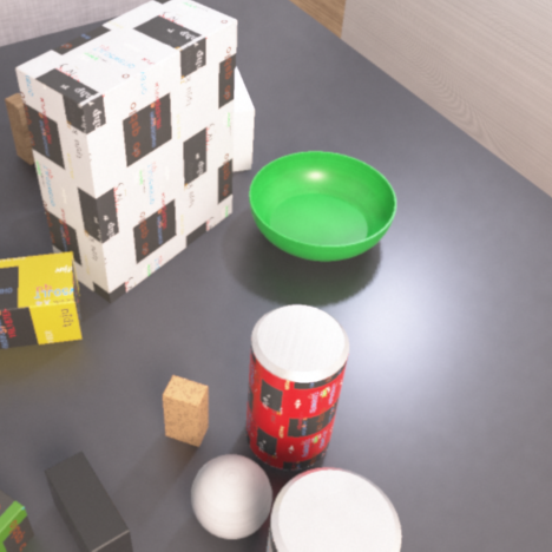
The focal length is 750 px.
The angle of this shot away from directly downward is 44 degrees.
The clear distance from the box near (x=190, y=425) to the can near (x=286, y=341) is 0.030 m.
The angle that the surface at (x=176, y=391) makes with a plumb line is 89 degrees.
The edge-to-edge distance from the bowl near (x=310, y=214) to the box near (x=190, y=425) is 0.185 m.
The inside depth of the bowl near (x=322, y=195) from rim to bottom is 0.038 m.
